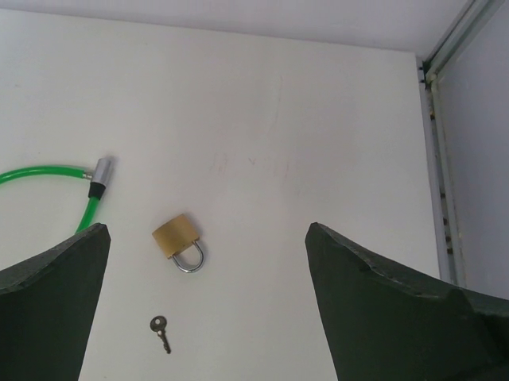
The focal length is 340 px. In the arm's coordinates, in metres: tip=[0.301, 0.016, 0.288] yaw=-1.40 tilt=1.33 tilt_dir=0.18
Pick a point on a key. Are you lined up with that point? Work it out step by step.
Key: pixel (158, 323)
Spot straight below the gripper: (219, 305)
Gap right in the image ≈ -0.071 m
Gap up in the image ≈ -0.020 m
Image right, in the arm's axes = (cos(yaw), sin(yaw)) = (cos(-1.40), sin(-1.40)) = (0.170, -0.985)
Image up, in the arm's axes = (-sin(yaw), cos(yaw)) = (0.985, 0.170)
Move = gap right × image right + gap up × image up = -0.071 × (0.170, -0.985) + (-0.020) × (0.985, 0.170) = (-0.032, 0.067) m
New position = tip + move = (0.301, 0.016) + (-0.032, 0.067) = (0.269, 0.083) m
Length of the move = √((-0.032)² + 0.067²) = 0.074 m
Lined up (within 0.02 m)? 0.074 ≥ 0.02, so no
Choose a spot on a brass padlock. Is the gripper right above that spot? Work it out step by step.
Brass padlock: pixel (177, 236)
Spot straight below the gripper: (219, 305)
Gap right in the image ≈ -0.051 m
Gap up in the image ≈ 0.082 m
Image right, in the arm's axes = (cos(yaw), sin(yaw)) = (cos(-1.40), sin(-1.40)) = (0.170, -0.985)
Image up, in the arm's axes = (-sin(yaw), cos(yaw)) = (0.985, 0.170)
Move = gap right × image right + gap up × image up = -0.051 × (0.170, -0.985) + 0.082 × (0.985, 0.170) = (0.072, 0.064) m
New position = tip + move = (0.301, 0.016) + (0.072, 0.064) = (0.373, 0.080) m
Length of the move = √(0.072² + 0.064²) = 0.096 m
Lined up (within 0.02 m)? 0.096 ≥ 0.02, so no
